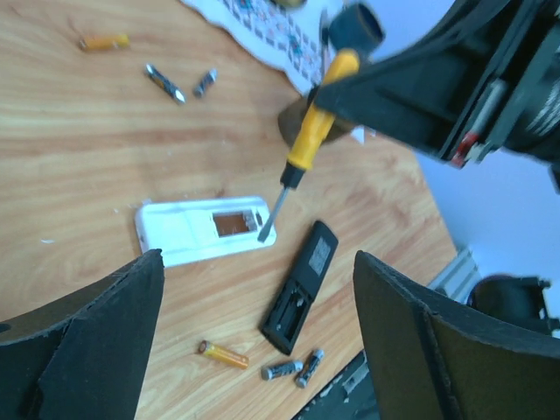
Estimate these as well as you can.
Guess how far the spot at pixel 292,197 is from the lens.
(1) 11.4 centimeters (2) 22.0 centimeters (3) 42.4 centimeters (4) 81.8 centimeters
3

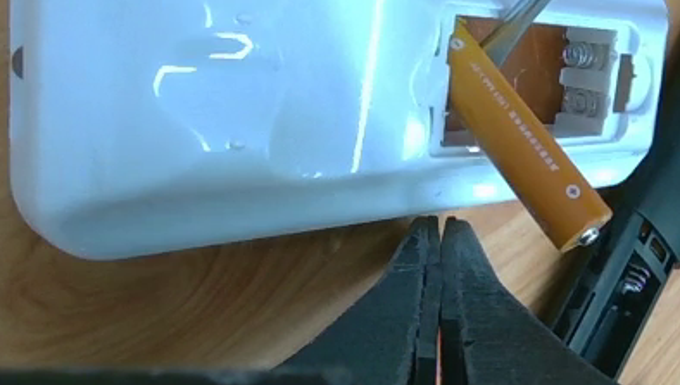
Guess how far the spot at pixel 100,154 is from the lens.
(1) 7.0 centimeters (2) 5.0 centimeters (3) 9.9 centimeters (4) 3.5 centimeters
3

